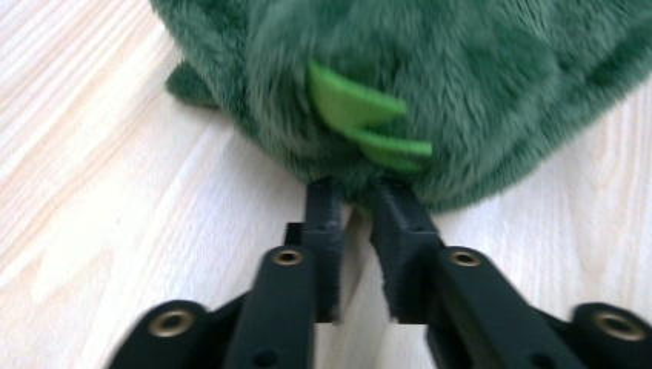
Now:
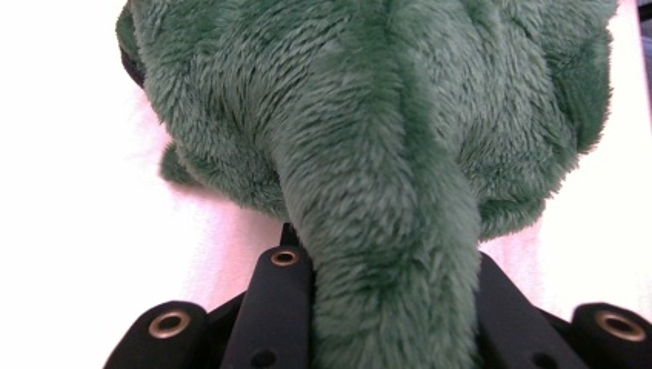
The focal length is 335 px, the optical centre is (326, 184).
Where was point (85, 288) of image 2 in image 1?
[136, 183]
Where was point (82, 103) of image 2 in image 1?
[147, 23]
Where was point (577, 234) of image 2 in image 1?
out of view
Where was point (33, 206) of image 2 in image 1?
[96, 108]
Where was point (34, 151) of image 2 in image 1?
[102, 61]
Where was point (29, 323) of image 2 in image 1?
[85, 208]
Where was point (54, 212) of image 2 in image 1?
[114, 114]
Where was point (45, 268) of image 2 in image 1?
[102, 161]
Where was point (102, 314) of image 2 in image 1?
[149, 207]
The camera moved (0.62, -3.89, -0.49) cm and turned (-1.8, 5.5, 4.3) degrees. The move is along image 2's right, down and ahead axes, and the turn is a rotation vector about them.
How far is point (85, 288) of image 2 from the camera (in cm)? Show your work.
In image 1: (136, 183)
Lens distortion: small
Without the rotation = (136, 183) rotated by (1.8, -5.5, -4.3) degrees = (91, 188)
Shift in y = 188 - 288 = -100 px
Pixels from centre = 188 - 184 = 4 px
Depth = (focal length · move down - pixels from centre · move ahead) / shift = (335 · (-3.89) - 4 · (-0.49)) / (-100) = (-1303.15 - (-1.96)) / (-100) = -1301.19 / (-100) = 13.0 cm
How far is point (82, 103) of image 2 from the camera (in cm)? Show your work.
In image 1: (147, 23)
Lens distortion: small
Without the rotation = (147, 23) rotated by (1.8, -5.5, -4.3) degrees = (87, 16)
Shift in y = 16 - 103 = -87 px
Pixels from centre = 16 - 184 = -168 px
Depth = (focal length · move down - pixels from centre · move ahead) / shift = (335 · (-3.89) - (-168) · (-0.49)) / (-87) = (-1303.15 - 82.32) / (-87) = -1385.47 / (-87) = 15.9 cm
